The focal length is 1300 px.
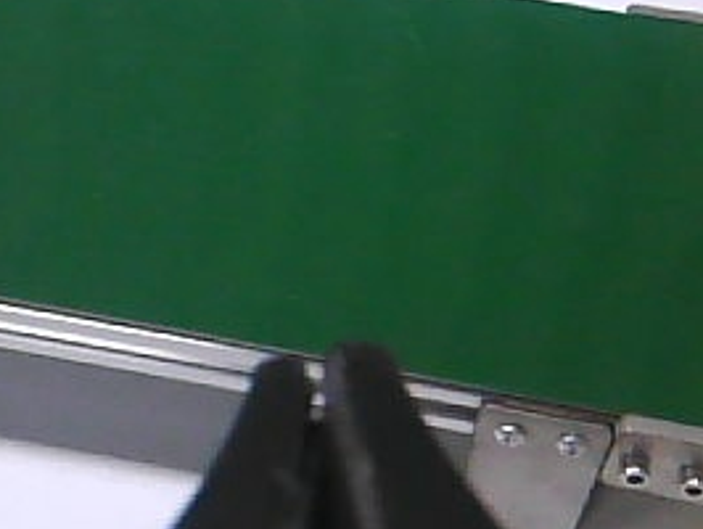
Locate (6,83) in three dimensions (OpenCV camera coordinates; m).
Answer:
(-0.102, -0.053, 0.380)

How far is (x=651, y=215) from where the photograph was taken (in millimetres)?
369

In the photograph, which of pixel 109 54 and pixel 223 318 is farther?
pixel 109 54

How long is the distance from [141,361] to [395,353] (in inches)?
2.58

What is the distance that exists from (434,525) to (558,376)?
0.837 feet

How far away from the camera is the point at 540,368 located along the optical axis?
1.107 ft

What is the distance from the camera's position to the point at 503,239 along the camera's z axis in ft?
1.183

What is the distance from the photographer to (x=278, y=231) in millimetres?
356

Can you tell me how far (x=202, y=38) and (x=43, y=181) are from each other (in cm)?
7.1

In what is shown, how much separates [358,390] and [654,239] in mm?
272

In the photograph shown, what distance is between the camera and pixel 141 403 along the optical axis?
0.362 metres

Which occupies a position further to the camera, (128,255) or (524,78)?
(524,78)

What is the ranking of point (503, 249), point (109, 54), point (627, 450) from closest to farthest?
point (627, 450), point (503, 249), point (109, 54)

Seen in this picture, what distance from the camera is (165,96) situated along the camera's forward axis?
38.1 cm

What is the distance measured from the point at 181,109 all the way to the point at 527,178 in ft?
0.337

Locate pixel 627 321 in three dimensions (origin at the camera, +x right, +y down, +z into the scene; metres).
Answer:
(0.072, 0.014, 0.348)

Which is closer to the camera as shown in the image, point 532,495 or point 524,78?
point 532,495

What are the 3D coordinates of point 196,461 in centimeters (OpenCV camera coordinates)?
(-4.5, 5.6, 38.5)

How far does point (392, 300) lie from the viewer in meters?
0.346

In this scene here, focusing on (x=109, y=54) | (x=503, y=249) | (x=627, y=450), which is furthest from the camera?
(x=109, y=54)

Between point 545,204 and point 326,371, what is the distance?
263 millimetres

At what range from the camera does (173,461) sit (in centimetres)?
38.7

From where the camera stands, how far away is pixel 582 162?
1.241ft
